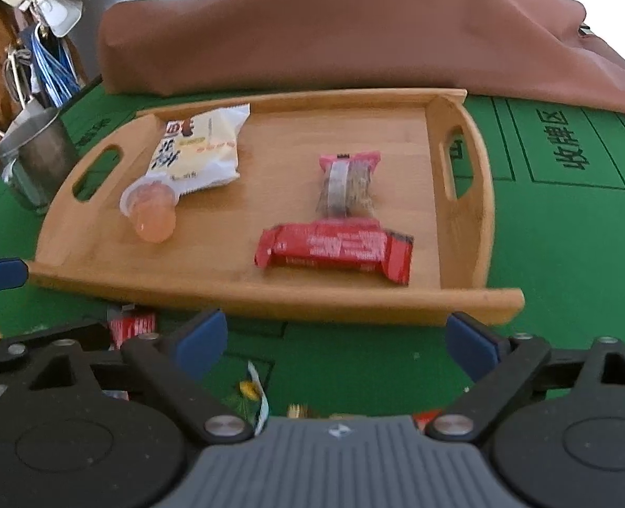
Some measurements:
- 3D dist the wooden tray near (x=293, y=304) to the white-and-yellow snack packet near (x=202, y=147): 173 millimeters.
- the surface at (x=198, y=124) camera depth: 333 millimeters.
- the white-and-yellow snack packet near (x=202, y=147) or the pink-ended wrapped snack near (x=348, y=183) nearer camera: The pink-ended wrapped snack.
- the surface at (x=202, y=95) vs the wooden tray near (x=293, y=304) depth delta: 272 millimeters.
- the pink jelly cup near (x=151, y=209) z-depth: 269 millimeters.
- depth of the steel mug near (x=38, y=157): 317 millimeters.
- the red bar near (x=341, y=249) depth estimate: 229 millimeters.
